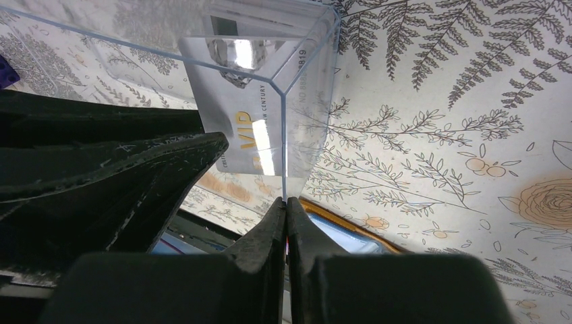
**What's the camera-distance offset of the spot at (x=338, y=173) beyond the spot at (x=497, y=23) in meters? Return JSON.**
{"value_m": 0.11}

**From the spot at (x=485, y=183), how far is the spot at (x=63, y=154) in meters? Return JSON.**
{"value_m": 0.19}

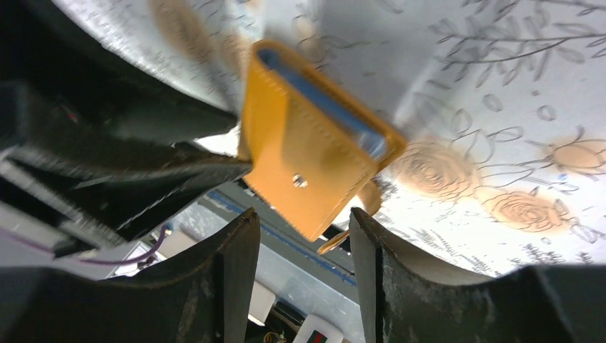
**What's the camera-distance offset of the spot at (x=165, y=72) beyond the spot at (x=40, y=56) in meters? Return JSON.**
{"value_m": 0.09}

**From the spot at (x=165, y=72), how far is the spot at (x=351, y=302) in meters? Return JSON.**
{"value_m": 0.32}

